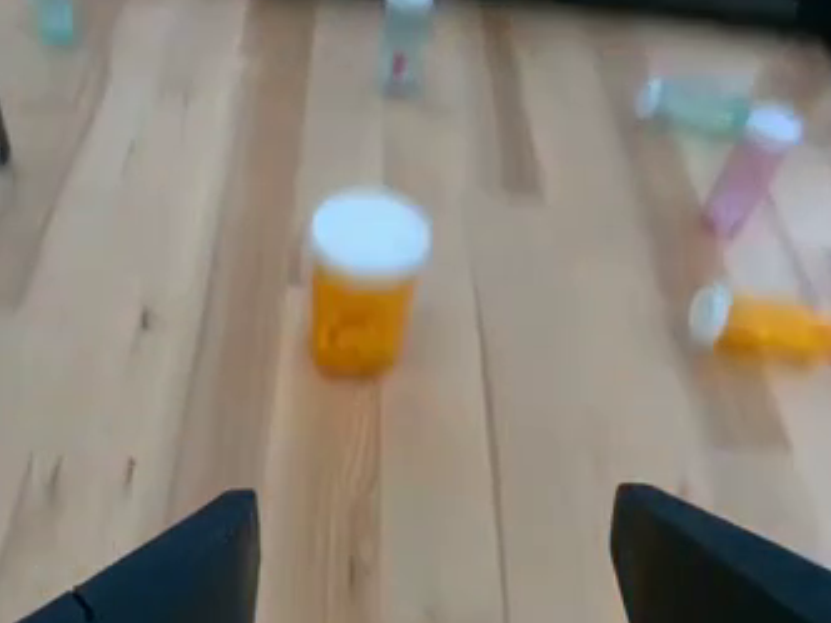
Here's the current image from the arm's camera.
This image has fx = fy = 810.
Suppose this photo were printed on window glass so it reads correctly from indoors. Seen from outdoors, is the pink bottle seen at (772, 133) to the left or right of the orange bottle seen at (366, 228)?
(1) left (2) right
(1) left
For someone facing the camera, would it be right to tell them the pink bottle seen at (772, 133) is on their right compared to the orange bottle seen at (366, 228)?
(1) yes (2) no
(2) no
